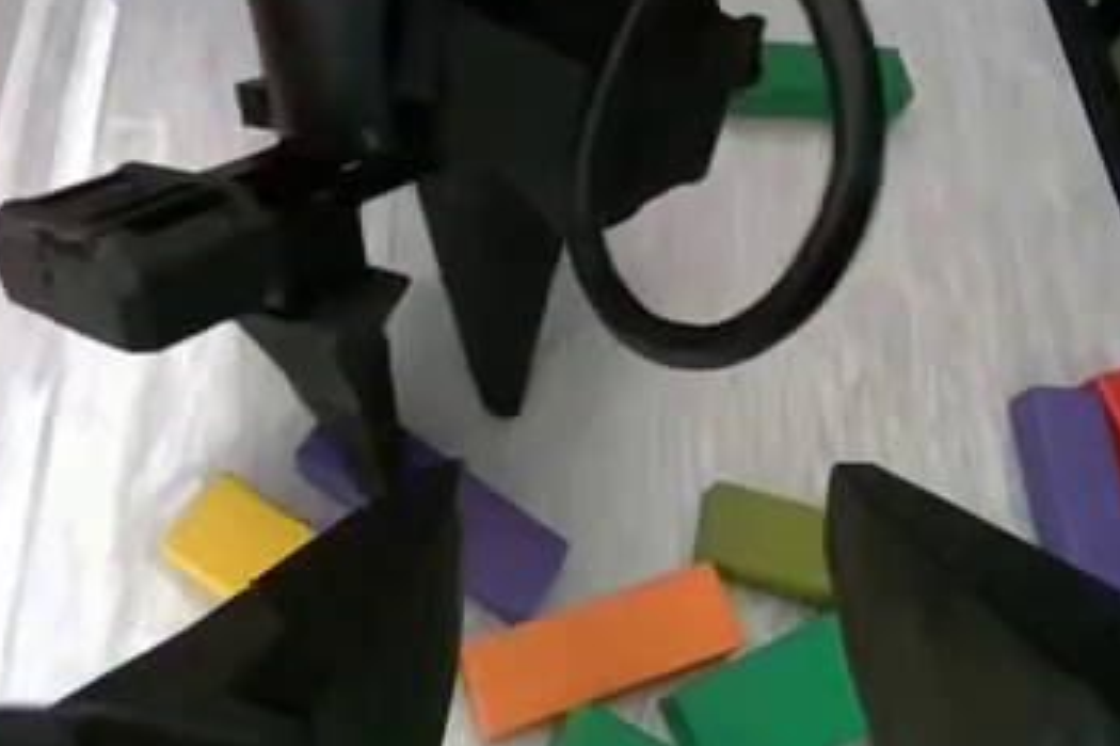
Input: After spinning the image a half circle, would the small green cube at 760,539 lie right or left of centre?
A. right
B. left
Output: B
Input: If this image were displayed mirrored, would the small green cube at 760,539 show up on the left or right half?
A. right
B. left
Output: B
